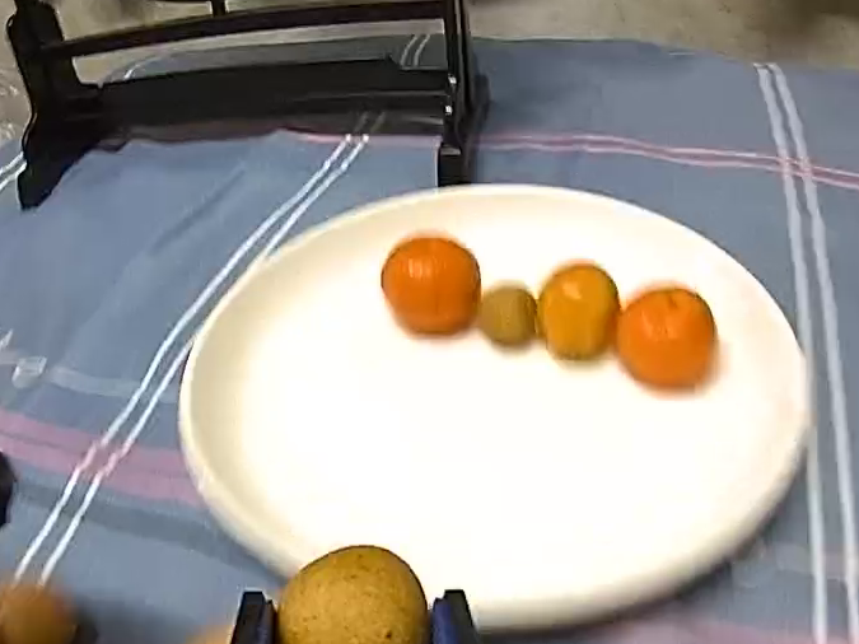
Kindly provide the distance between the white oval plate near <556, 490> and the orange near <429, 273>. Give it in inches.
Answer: 4.5
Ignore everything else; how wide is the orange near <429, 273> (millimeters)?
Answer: 44
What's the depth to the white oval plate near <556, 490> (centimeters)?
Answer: 28.9
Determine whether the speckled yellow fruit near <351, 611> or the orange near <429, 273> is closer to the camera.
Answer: speckled yellow fruit
